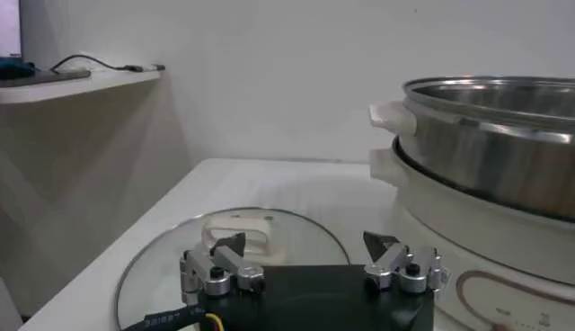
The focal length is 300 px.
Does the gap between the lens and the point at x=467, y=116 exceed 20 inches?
no

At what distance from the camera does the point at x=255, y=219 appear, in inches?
Its depth is about 14.0 inches.

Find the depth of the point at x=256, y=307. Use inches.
5.5 inches.

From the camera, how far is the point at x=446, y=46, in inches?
It's 23.1 inches away.

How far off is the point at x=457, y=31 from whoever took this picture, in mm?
I'd say 576 millimeters.

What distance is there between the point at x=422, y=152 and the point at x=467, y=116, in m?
They're about 0.062 meters apart.

